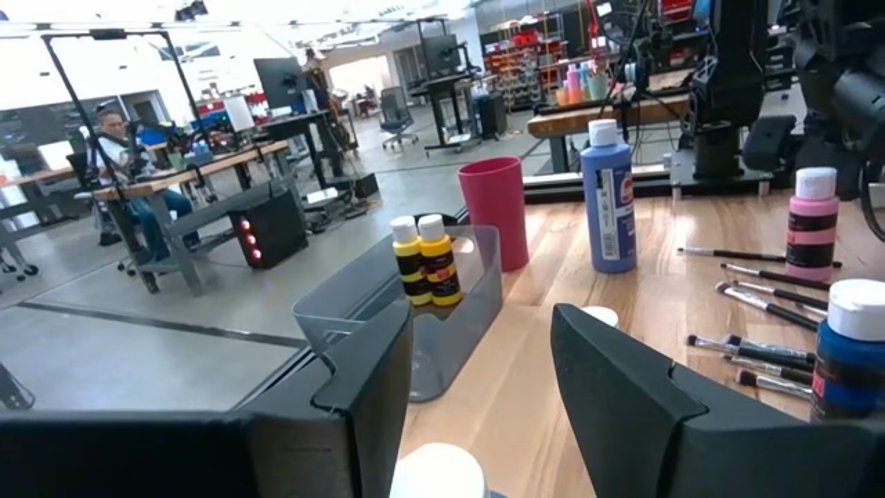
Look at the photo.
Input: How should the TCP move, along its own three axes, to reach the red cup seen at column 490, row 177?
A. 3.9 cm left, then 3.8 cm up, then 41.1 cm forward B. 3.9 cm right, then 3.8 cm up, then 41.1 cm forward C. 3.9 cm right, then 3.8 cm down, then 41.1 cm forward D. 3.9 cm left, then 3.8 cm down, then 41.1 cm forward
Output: C.
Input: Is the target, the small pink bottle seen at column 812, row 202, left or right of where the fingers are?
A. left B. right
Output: B.
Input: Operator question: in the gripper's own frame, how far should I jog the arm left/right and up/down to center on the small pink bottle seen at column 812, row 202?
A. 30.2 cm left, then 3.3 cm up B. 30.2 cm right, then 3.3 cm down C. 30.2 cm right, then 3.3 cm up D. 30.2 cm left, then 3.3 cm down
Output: B.
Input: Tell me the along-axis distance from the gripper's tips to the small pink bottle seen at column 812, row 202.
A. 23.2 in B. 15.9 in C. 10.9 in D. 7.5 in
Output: C.
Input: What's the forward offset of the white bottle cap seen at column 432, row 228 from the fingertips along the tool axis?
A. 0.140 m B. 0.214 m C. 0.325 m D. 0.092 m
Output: C.
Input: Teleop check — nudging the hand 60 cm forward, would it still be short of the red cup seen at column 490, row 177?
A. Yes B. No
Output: B.
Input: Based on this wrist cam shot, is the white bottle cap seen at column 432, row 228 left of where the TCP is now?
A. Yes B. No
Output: A.
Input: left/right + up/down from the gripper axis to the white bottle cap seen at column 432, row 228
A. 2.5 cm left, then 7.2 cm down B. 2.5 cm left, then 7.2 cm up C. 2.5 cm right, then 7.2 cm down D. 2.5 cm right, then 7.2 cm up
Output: A.
